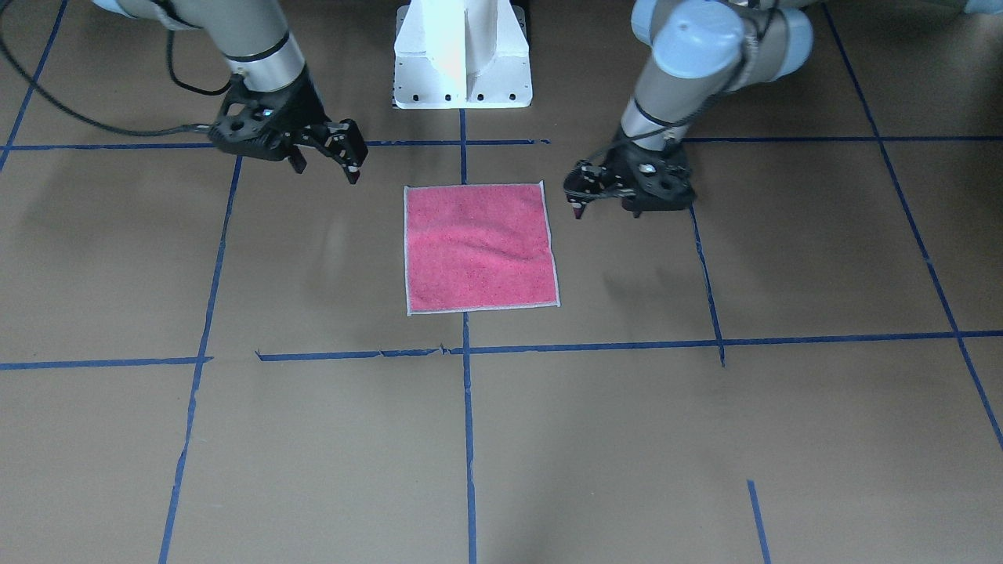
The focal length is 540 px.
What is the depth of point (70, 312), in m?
0.835
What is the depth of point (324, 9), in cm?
111.9
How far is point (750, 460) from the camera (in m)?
0.783
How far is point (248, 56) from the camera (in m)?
0.545
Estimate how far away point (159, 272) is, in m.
0.866
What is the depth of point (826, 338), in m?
0.875
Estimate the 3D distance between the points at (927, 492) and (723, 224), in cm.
49.4
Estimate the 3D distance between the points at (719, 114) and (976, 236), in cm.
49.7
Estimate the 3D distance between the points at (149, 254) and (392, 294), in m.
0.401
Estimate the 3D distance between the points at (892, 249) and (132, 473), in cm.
124.6
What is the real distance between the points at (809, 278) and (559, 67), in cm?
60.7
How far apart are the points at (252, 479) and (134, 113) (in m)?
0.711
